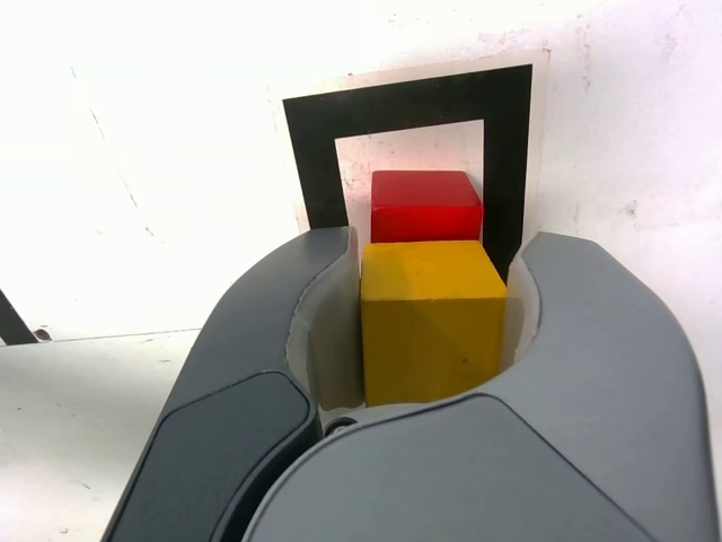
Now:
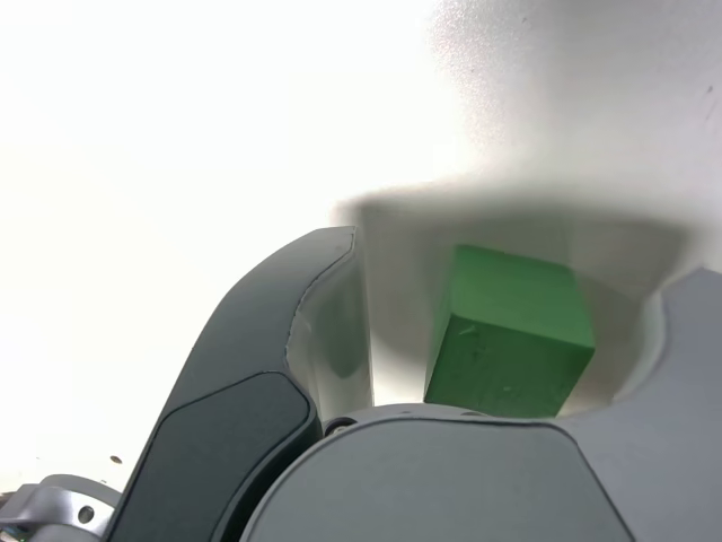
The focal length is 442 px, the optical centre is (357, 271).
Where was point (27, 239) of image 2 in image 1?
out of view
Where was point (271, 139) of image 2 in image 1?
out of view
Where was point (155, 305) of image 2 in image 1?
out of view
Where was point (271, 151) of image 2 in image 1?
out of view
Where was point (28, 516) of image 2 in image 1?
out of view
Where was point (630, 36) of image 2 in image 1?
out of view
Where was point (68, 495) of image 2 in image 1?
out of view
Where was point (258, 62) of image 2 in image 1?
out of view
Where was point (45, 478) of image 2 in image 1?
out of view
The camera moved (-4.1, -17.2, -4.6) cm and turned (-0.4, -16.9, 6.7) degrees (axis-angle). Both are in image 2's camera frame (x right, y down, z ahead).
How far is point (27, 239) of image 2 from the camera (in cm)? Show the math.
In image 1: out of view, so can't triangulate
Depth ≈ 19.7 cm
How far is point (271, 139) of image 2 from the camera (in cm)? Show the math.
In image 1: out of view, so can't triangulate
Depth ≈ 14.5 cm
